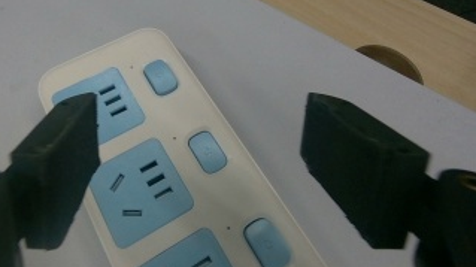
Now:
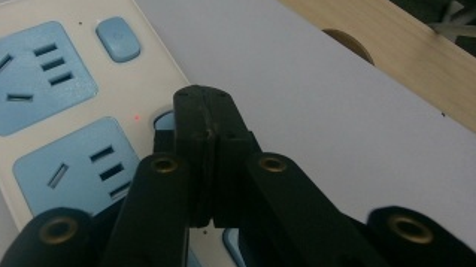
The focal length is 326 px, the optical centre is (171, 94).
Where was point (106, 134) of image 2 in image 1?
[151, 152]
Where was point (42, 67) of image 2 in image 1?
[105, 103]
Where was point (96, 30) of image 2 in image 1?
[143, 71]
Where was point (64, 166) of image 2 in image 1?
[122, 175]
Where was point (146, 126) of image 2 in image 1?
[182, 144]
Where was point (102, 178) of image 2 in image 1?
[148, 184]
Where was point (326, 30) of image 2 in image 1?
[366, 46]
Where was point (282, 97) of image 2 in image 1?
hidden
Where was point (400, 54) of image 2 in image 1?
[454, 63]
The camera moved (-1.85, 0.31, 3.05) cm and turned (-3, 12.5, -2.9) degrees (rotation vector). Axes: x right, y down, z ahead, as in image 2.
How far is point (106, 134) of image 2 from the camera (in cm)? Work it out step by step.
Match in image 1: (151, 152)
Lens distortion: small
Without the rotation = (151, 152) rotated by (3, -12.5, 2.9) degrees = (75, 133)
Shift in x = 75 - 106 = -31 px
Pixels from centre = 75 - 171 = -96 px
Depth = (focal length * move right - pixels from centre * move ahead) / shift = (326 * (-1.85) - (-96) * 3.05) / (-31) = (-603.1 - (-292.8)) / (-31) = -310.3 / (-31) = 10.0 cm
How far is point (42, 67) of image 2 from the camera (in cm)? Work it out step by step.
Match in image 1: (105, 103)
Lens distortion: small
Without the rotation = (105, 103) rotated by (3, -12.5, 2.9) degrees = (26, 80)
Shift in x = 26 - 42 = -16 px
Pixels from centre = 26 - 171 = -145 px
Depth = (focal length * move right - pixels from centre * move ahead) / shift = (326 * (-1.85) - (-145) * 3.05) / (-16) = (-603.1 - (-442.25)) / (-16) = -160.85 / (-16) = 10.1 cm
